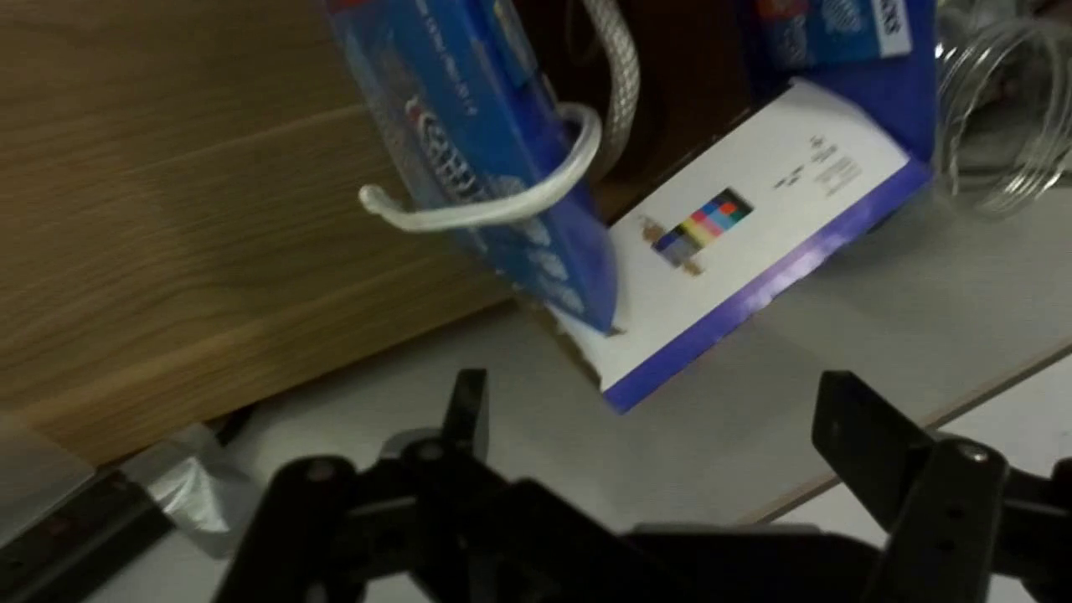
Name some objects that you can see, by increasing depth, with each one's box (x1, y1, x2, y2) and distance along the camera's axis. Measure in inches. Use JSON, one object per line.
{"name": "white rope", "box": [359, 103, 602, 232], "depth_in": 6.7}
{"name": "blue snack package", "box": [326, 0, 617, 332], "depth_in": 6.8}
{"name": "blue snack package", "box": [735, 0, 938, 162], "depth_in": 9.3}
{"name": "blue cardboard box", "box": [553, 79, 930, 412], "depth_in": 9.6}
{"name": "clear jar", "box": [935, 2, 1072, 219], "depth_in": 17.6}

